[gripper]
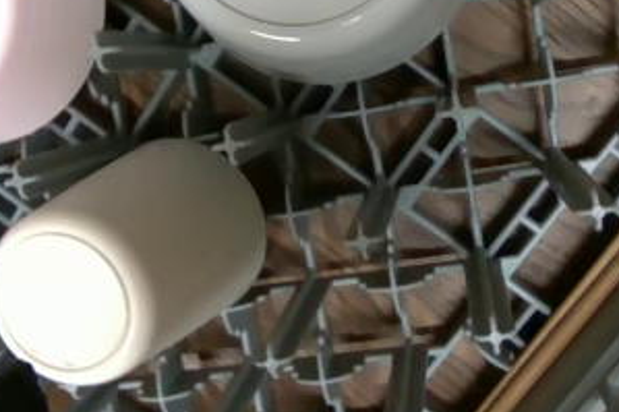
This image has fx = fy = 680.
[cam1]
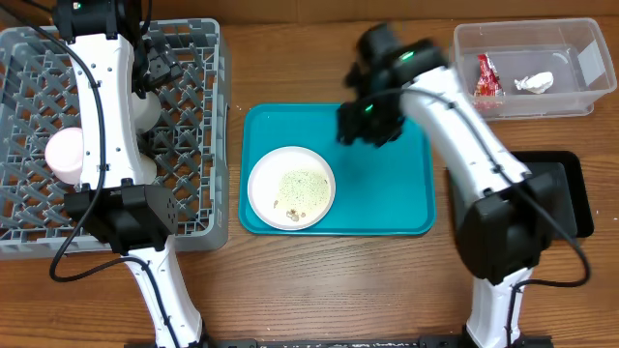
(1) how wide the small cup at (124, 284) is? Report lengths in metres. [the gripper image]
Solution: 0.061 m.
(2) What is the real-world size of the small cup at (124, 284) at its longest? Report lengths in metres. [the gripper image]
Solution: 0.104 m.
